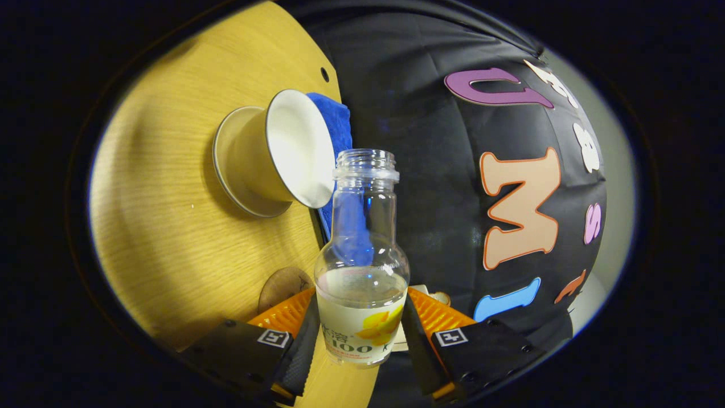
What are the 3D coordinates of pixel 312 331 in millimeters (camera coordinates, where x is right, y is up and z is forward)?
(-30, -86, 80)

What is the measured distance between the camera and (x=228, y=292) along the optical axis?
0.326 feet

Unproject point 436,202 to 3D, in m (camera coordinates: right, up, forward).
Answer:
(0.198, 0.007, 0.457)

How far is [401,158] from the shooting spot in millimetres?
479

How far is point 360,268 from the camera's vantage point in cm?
8.6

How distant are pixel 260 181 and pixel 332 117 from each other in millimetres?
260

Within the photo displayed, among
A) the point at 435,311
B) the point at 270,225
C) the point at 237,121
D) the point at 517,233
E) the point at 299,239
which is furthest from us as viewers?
the point at 517,233

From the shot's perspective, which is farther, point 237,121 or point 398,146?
point 398,146

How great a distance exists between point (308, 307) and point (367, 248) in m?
0.062

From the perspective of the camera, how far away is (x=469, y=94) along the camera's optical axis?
37.4 cm

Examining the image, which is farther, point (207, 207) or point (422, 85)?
point (422, 85)

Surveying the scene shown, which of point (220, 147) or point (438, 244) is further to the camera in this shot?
point (438, 244)

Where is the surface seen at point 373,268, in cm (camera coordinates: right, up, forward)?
(0.6, -3.7, 8.6)

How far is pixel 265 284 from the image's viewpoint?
0.143 m

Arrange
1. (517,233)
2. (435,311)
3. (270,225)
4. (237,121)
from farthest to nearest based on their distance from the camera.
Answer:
(517,233), (270,225), (237,121), (435,311)

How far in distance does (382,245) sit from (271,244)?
0.439 ft

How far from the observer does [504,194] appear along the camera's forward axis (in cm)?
39.3

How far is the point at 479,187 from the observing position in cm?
41.9

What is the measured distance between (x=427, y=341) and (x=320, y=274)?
0.072 metres

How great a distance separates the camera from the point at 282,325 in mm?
71

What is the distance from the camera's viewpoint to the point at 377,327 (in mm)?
81

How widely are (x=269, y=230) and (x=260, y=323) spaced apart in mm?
118

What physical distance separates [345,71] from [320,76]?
113 millimetres
